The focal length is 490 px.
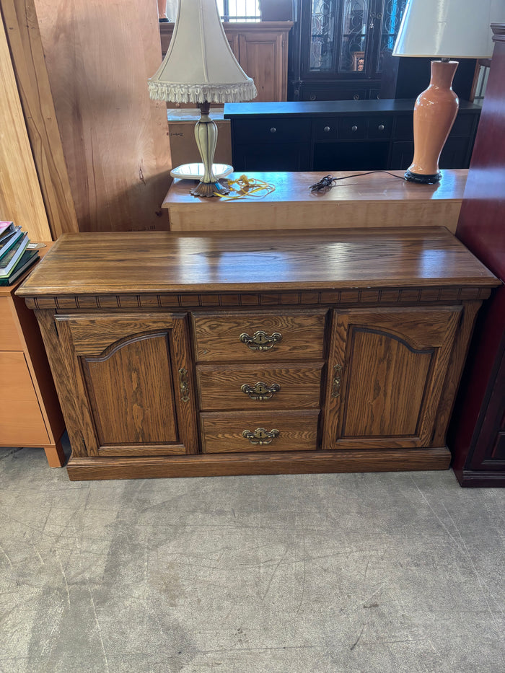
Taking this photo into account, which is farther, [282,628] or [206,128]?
[206,128]

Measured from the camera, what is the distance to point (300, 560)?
148 cm

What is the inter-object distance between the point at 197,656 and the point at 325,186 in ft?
5.14

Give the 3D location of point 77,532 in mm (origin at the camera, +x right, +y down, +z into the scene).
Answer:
(-560, 628, 1567)

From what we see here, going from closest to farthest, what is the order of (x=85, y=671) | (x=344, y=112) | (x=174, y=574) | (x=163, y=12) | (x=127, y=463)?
(x=85, y=671), (x=174, y=574), (x=127, y=463), (x=344, y=112), (x=163, y=12)

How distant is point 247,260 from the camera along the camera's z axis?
1527mm

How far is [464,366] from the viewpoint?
5.36 feet

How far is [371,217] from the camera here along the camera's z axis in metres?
1.76

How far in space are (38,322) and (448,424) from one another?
4.58 feet

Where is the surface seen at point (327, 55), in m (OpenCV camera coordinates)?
(0.80, -2.97, 5.18)

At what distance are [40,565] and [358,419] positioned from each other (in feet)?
3.61

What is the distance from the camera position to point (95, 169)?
179 centimetres

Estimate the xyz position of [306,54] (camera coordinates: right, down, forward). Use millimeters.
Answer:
(571, -2956, 5133)

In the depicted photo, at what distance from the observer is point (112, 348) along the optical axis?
1.52 m

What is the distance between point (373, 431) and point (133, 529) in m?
0.86

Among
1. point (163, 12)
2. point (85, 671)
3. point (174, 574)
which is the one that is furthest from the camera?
point (163, 12)

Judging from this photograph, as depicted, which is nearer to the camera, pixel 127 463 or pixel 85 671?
pixel 85 671

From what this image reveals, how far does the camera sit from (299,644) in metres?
1.28

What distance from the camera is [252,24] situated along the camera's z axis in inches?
186

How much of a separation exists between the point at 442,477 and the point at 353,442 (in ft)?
1.15

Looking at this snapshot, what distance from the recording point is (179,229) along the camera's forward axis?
5.75 ft

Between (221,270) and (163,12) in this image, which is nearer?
(221,270)

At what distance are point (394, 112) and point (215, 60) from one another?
227 centimetres
